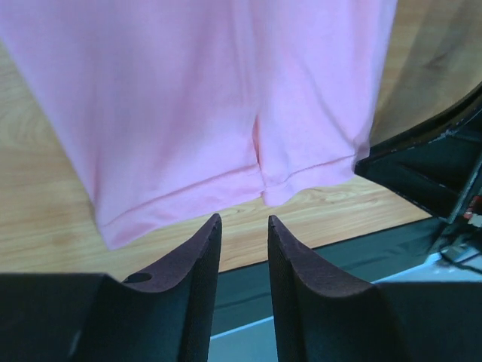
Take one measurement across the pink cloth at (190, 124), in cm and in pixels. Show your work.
Real size ≈ 22.3 cm
Edges: (52, 124), (370, 124)
Size in pixels = 370 − 52 = 318 px
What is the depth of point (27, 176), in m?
0.17
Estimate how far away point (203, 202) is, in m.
0.23
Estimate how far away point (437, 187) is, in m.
0.21
